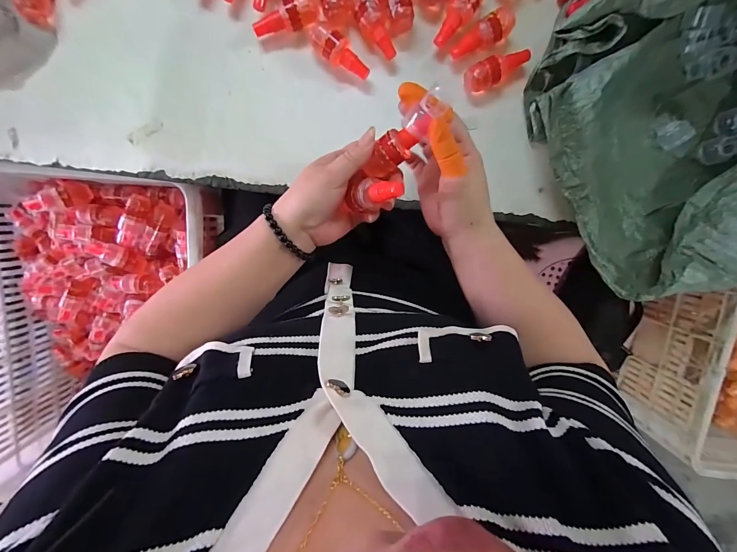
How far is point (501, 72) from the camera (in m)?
0.38
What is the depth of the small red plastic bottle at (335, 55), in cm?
38.2
